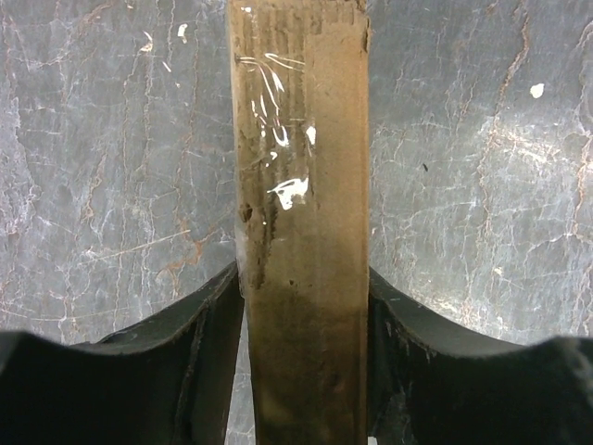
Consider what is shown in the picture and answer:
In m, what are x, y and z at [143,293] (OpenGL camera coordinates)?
(-0.110, -0.048, -0.250)

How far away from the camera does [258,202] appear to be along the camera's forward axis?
99 mm

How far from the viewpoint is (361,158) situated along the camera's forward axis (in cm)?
9.5

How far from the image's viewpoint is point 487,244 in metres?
0.20

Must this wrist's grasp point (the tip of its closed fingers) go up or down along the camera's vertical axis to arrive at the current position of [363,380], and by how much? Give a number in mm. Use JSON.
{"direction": "down", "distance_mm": 27}

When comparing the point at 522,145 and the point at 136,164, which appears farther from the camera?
the point at 136,164

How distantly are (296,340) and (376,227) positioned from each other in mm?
122

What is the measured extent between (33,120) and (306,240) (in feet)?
0.81

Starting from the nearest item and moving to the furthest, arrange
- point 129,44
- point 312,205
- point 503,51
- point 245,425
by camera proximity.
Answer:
point 312,205, point 503,51, point 129,44, point 245,425

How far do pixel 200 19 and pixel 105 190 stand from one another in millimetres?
127

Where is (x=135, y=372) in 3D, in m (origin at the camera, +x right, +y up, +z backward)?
(-0.024, -0.022, -0.052)

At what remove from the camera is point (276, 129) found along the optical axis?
97 mm

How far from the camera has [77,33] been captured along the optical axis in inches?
9.08

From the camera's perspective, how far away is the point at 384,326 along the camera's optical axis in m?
0.09

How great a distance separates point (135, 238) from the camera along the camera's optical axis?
245mm

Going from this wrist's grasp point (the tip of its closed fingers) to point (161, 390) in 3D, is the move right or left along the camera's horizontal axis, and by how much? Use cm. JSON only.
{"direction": "left", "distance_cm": 2.2}

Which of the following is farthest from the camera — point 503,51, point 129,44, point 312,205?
point 129,44

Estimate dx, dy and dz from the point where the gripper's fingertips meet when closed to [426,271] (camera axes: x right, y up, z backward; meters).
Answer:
(0.075, -0.008, -0.063)

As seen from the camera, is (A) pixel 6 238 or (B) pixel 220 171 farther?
(A) pixel 6 238

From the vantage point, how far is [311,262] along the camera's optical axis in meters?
0.10

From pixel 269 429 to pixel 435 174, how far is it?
15.5cm

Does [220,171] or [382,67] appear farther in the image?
[220,171]

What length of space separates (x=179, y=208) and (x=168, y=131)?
49 millimetres

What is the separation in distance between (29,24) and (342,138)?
0.26m

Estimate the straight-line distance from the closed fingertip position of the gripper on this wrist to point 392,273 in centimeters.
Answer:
8.8

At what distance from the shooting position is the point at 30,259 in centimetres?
26.3

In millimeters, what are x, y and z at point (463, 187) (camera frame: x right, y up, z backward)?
(90, 20, -201)
